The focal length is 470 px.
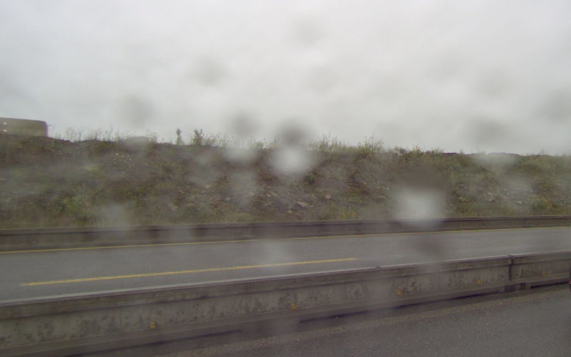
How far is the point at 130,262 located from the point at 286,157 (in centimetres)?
1727

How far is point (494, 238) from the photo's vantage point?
12.9 m

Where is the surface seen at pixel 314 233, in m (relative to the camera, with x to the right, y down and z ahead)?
(0.88, 1.55, 13.76)

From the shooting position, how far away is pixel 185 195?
20146 millimetres

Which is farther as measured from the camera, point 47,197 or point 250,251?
point 47,197

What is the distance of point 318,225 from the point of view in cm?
1414

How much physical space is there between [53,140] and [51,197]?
419 centimetres

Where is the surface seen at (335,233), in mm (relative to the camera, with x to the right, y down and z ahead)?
(1481, 1557, 13636)

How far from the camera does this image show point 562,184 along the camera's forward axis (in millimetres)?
32691

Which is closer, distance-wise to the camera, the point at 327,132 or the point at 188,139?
the point at 188,139

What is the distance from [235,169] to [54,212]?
27.5 feet

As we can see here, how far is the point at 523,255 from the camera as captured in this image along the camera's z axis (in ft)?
22.9

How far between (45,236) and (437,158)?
24.8 m

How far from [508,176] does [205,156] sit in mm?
21534

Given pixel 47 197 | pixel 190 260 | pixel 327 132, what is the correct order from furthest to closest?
pixel 327 132
pixel 47 197
pixel 190 260

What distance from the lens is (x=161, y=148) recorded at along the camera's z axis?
2274cm

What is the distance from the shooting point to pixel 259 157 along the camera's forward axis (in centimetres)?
2453

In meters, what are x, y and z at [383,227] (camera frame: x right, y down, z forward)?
(3.21, 1.54, 15.13)

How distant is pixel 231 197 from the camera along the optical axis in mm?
20979

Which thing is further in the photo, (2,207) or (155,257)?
(2,207)

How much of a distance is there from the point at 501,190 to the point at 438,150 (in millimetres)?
4928

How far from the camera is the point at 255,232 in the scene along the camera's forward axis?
43.1ft

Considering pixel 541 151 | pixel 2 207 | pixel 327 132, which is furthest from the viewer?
pixel 541 151
